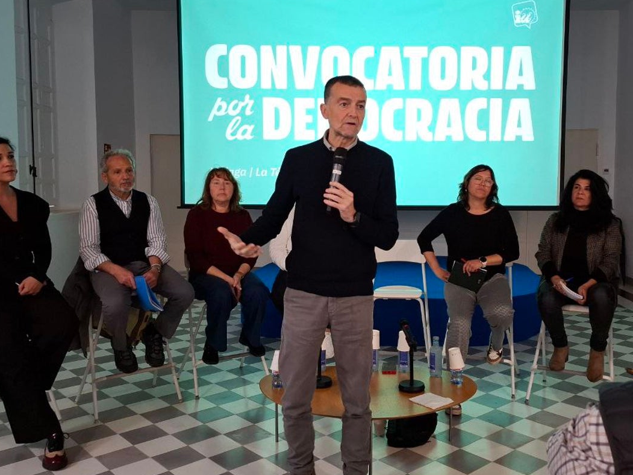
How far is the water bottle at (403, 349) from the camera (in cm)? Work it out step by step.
Edge pixels: (402, 330), (402, 372)
Physical size ≈ 20.7 cm
Apparent size = 372 - 330 = 42 px
Focal length ≈ 630 px
Depth = focal length · physical size / apparent size = 630 · 20.7 / 42 = 310.5 cm
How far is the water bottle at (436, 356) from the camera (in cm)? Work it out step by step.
Edge pixels: (436, 336), (436, 377)
Physical size ≈ 20.0 cm
Apparent size = 377 - 336 = 41 px
Depth = focal length · physical size / apparent size = 630 · 20.0 / 41 = 307.3 cm
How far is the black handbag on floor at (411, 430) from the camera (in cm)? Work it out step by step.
Edge pixels: (385, 434), (436, 425)
Physical size ≈ 23.3 cm
Apparent size = √((436 - 385)² + (434 - 425)²) = 52 px
Depth = focal length · physical size / apparent size = 630 · 23.3 / 52 = 282.3 cm
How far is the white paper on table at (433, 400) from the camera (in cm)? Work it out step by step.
Edge pixels: (409, 399), (452, 402)
Physical size ≈ 18.7 cm
Apparent size = √((452 - 409)² + (402 - 399)²) = 43 px
Depth = focal length · physical size / apparent size = 630 · 18.7 / 43 = 274.0 cm
